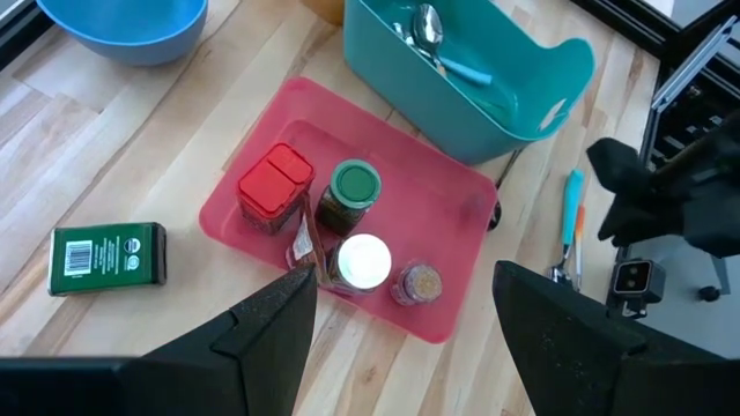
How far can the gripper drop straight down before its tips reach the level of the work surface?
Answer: 299 mm
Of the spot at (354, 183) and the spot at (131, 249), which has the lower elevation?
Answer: the spot at (131, 249)
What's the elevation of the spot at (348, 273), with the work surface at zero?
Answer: 109 mm
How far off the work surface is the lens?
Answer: 403 mm
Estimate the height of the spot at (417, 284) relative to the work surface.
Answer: 57 mm
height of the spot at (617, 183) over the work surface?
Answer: 142 mm
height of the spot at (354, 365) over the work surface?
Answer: 0 mm
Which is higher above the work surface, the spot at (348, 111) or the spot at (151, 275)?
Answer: the spot at (348, 111)
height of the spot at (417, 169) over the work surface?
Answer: 21 mm
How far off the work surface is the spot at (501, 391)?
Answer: 0 mm
